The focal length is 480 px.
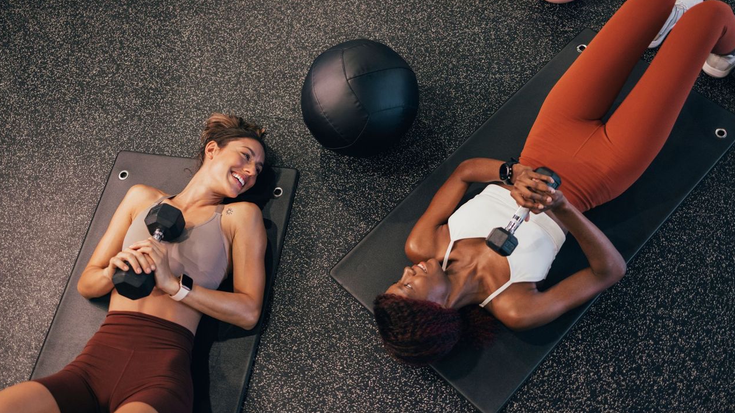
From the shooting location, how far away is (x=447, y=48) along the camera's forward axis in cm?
228

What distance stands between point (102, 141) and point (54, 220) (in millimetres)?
414

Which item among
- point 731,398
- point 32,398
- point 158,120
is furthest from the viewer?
point 158,120

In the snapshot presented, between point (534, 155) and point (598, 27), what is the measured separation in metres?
1.02

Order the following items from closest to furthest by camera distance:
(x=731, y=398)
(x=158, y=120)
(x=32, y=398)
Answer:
(x=32, y=398), (x=731, y=398), (x=158, y=120)

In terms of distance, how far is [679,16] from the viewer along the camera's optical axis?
6.69 feet

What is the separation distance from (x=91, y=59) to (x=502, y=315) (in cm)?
232

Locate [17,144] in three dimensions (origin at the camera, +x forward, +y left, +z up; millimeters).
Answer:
(2272, 1649, 291)

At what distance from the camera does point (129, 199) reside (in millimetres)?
1763

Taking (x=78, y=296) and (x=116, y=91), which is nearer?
(x=78, y=296)

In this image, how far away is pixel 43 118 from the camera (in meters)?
2.32

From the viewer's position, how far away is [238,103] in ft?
7.44

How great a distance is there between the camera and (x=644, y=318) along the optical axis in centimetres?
178

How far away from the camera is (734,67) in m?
2.02

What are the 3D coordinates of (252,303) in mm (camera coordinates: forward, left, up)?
(1682, 400, -339)

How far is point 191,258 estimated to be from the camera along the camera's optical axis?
1.63 meters

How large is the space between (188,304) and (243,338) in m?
0.25

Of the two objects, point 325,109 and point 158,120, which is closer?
point 325,109

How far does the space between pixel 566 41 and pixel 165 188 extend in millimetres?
1896

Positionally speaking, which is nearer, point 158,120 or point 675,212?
point 675,212

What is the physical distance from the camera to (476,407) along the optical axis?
1.58 metres

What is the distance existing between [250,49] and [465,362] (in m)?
1.76

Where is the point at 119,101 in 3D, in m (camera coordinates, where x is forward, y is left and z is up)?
(2.32, 1.19, 0.51)
